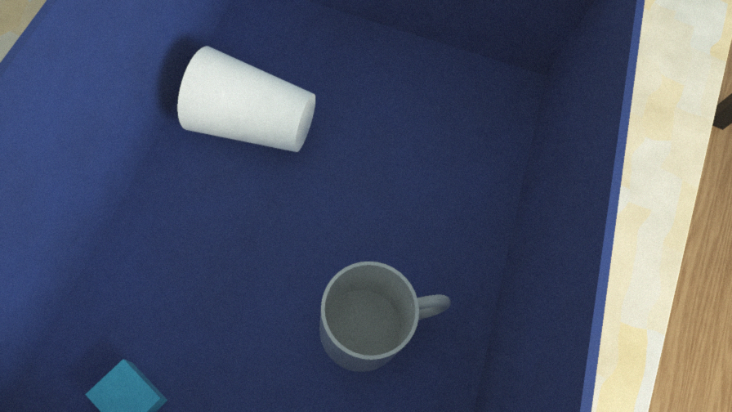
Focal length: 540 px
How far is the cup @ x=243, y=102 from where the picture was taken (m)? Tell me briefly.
0.512 m.
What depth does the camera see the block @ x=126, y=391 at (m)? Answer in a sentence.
It's roughly 0.452 m from the lens.
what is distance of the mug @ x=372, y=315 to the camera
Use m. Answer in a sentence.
The depth is 0.517 m.
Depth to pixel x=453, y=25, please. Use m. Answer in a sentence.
Its depth is about 0.627 m.
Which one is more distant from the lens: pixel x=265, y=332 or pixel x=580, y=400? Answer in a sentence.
It would be pixel x=265, y=332.
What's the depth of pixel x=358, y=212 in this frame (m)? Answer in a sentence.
The camera is 0.561 m from pixel x=358, y=212.
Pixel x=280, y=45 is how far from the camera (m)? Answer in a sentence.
The depth is 0.635 m.
